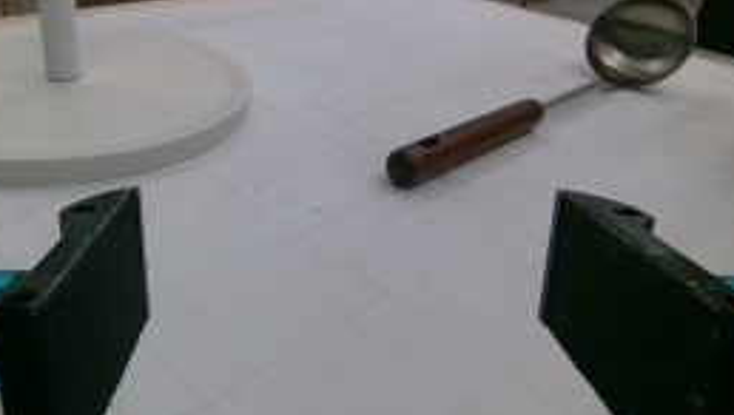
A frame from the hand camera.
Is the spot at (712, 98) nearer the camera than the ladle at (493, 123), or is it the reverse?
The ladle at (493, 123)

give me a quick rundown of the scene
Two black gripper jaws are open over a white surface with faint lines and marks. A metal ladle with a brown handle lies toward the upper right. At the upper left is a round white base with a white post rising from it.

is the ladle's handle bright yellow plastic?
No, it's brown and looks wooden.

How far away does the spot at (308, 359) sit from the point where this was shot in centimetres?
19.4cm

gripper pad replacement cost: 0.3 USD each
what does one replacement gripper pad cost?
One replacement gripper pad costs 0.3 USD.

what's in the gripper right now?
Nothing, the jaws are open and empty.

